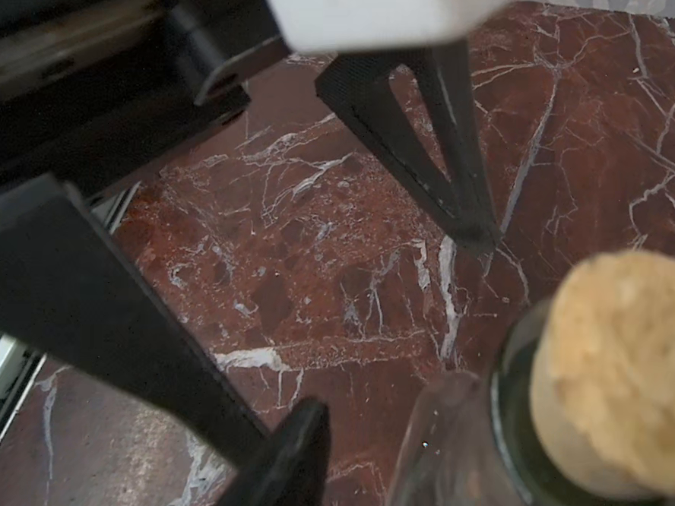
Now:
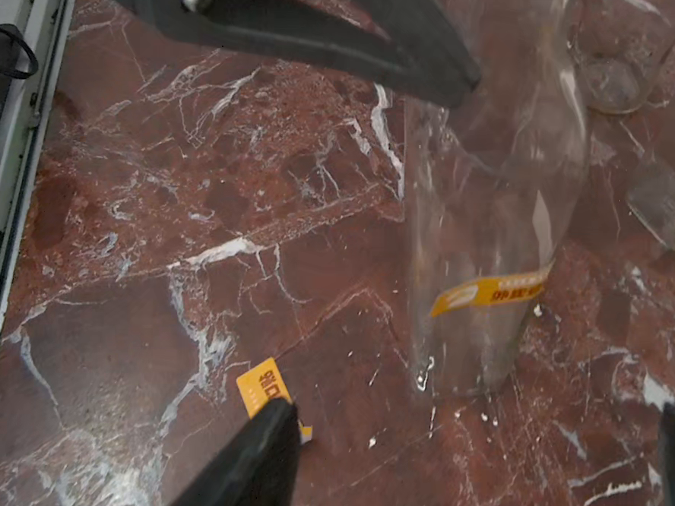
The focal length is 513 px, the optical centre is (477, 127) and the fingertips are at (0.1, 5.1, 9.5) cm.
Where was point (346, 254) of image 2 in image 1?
[365, 409]
